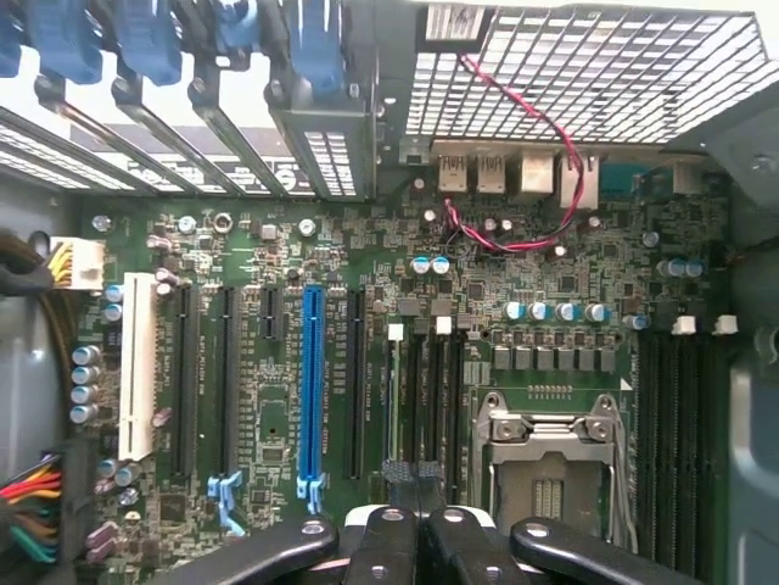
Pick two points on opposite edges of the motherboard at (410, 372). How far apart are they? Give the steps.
Physical size ≈ 26.7 cm
Endpoints: (98, 390), (638, 359)
Apparent size = √((638 - 98)² + (390 - 359)²) = 541 px
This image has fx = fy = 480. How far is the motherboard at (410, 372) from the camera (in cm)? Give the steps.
Distance = focal length · physical size / apparent size = 480 · 26.7 / 541 = 23.7 cm
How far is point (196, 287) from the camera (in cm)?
23.2
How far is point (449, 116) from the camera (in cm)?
17.9
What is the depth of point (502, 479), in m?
0.233
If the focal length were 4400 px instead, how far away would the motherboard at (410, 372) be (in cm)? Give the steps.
Distance = focal length · physical size / apparent size = 4400 · 26.7 / 541 = 217.2 cm
